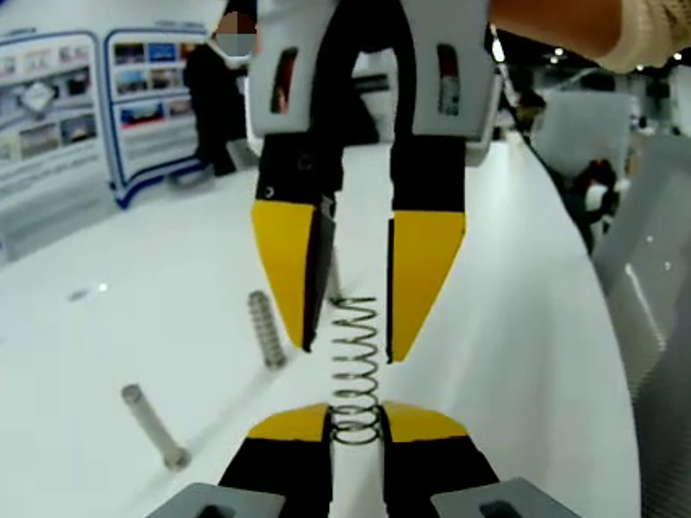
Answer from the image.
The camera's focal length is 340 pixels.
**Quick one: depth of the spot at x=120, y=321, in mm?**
I'd estimate 305 millimeters.

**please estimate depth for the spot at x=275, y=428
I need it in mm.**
Estimated at 85 millimeters.

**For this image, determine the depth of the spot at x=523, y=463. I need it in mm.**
133 millimeters or so.

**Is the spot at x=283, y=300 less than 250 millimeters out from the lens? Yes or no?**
yes

